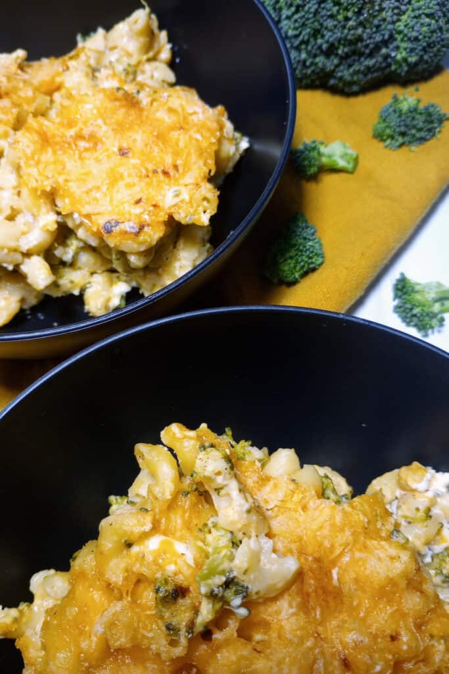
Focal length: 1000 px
Let me know the depth of the small broccoli piece near x=216, y=556. Report lengths in millimetres. Just the number.
Answer: 298
Check which of the surface at x=238, y=509 and the broccoli floret near x=295, y=252 is farther from the camera.
Answer: broccoli floret near x=295, y=252
Let me know the depth of the surface at x=141, y=264. Report lengths in millimetres. Just the number.
Answer: 384
What's the range from the camera to the surface at x=263, y=431? Report lengths in millimetres. Just the number.
Answer: 364
From this vantage point, how far off is the surface at x=269, y=416? Report lengths in millimetres. Just the number.
Answer: 361
How far do you reckon the small broccoli piece near x=216, y=556 is from the surface at x=141, y=264? Report lengths in millimetres. Just the number.
Answer: 130
How distant is the broccoli floret near x=295, y=252 from the surface at x=238, y=509? Report lengths in millimetres. Just the number.
Answer: 140
